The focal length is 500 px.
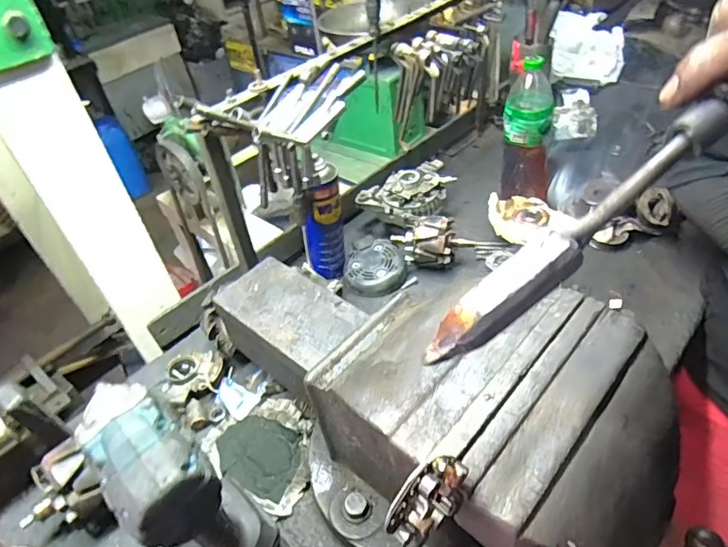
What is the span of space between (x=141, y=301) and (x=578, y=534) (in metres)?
0.76

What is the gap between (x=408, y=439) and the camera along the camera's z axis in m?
0.34

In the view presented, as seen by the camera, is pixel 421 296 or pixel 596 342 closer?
pixel 596 342

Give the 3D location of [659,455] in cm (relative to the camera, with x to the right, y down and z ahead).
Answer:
(20.9, 12.8, 35.0)

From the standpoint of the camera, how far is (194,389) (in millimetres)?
699

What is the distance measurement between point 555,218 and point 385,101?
47.0cm

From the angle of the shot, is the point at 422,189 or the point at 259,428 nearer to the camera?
the point at 259,428

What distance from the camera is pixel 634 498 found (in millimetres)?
327

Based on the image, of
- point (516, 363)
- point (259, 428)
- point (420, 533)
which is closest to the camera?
point (420, 533)

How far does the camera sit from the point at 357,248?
86.9 cm

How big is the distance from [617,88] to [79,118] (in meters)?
1.18

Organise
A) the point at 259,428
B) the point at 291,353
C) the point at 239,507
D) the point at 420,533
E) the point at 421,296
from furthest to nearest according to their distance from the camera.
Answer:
the point at 421,296 > the point at 259,428 > the point at 291,353 > the point at 239,507 > the point at 420,533

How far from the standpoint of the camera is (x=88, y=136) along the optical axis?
0.71 m

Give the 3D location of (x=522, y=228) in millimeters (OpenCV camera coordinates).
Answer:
(268, -75, 839)

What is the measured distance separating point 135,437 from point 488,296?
25.4 centimetres

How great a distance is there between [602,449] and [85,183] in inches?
28.65

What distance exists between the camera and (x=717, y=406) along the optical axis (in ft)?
2.42

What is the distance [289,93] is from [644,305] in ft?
1.97

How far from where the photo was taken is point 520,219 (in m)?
0.87

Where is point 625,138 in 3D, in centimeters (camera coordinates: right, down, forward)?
(54.7, -28.1, 103.0)

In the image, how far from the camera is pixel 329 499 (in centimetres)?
56.0

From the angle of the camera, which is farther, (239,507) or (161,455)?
(239,507)

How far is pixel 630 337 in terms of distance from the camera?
0.38 m
